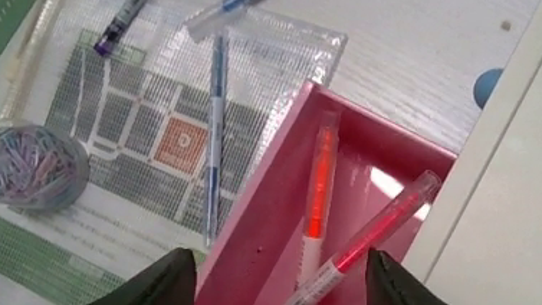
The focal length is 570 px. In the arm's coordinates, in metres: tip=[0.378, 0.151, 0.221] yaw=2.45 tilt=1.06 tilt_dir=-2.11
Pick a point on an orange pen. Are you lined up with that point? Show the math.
Orange pen: pixel (327, 141)
Going straight down, the gripper lands at: (341, 271)
Gap right in the picture ≈ -0.006 m
Gap up in the picture ≈ 0.054 m
Picture right, in the arm's axes = (cos(yaw), sin(yaw)) = (cos(2.45), sin(2.45)) = (-0.770, 0.638)
Picture up, in the arm's axes = (-sin(yaw), cos(yaw)) = (-0.638, -0.770)
Move = gap right × picture right + gap up × picture up = -0.006 × (-0.770, 0.638) + 0.054 × (-0.638, -0.770) = (-0.030, -0.045) m
Target = tip + move = (0.378, 0.151) + (-0.030, -0.045) = (0.348, 0.106) m
Length of the move = √((-0.030)² + (-0.045)²) = 0.054 m
Lined up (within 0.02 m)? 0.054 ≥ 0.02, so no
